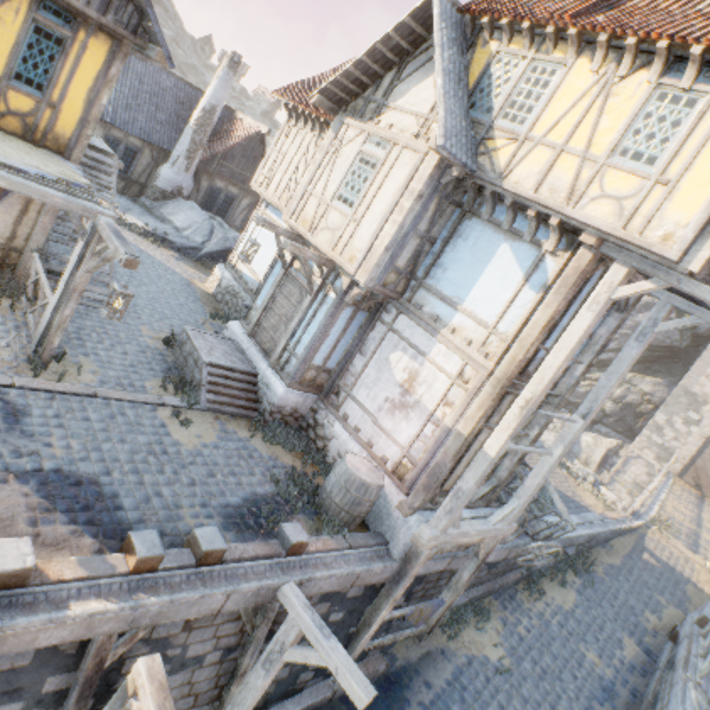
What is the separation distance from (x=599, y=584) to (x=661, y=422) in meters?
24.8

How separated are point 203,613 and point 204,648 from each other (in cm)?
107

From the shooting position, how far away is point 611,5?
987 cm

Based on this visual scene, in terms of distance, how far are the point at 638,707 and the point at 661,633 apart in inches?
148

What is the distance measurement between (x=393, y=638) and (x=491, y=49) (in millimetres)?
12467

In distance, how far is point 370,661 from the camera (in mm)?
11976

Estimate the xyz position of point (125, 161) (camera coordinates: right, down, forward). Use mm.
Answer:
(-10132, -8560, 22058)

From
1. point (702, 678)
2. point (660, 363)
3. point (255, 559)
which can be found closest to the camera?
point (255, 559)

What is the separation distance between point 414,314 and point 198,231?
13.5m

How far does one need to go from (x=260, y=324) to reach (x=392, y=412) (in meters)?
4.24

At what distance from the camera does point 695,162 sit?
824 cm

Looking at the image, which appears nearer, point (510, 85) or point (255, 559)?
point (255, 559)

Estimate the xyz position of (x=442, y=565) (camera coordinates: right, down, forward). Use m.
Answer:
(1.76, 4.34, 12.21)

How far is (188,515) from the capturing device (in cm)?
854

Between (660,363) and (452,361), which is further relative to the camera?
(660,363)

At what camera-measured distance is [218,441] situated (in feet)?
35.5

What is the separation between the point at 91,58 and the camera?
32.9ft

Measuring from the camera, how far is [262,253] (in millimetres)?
17309

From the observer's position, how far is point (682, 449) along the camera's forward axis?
3899 centimetres

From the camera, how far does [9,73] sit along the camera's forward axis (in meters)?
9.33

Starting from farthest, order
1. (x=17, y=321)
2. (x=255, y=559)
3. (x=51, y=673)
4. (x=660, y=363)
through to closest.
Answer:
1. (x=660, y=363)
2. (x=17, y=321)
3. (x=255, y=559)
4. (x=51, y=673)

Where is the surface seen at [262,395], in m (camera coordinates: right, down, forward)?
(-2.22, 0.89, 12.63)

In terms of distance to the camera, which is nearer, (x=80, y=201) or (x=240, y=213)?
(x=80, y=201)
